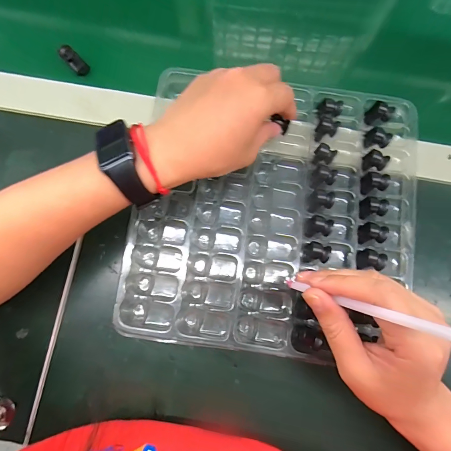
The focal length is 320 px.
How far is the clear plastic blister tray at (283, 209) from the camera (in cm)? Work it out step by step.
Edge pixels: (127, 224), (414, 224)
Actual size ≈ 27.0 cm
Apparent size = 414 − 127 = 287 px
Depth = focal length × actual size / apparent size = 320 × 27.0 / 287 = 30.1 cm
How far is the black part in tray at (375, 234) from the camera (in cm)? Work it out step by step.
Edge pixels: (357, 233), (389, 233)
Actual size ≈ 2.8 cm
Apparent size = 389 − 357 = 32 px
Depth = focal length × actual size / apparent size = 320 × 2.8 / 32 = 28.0 cm
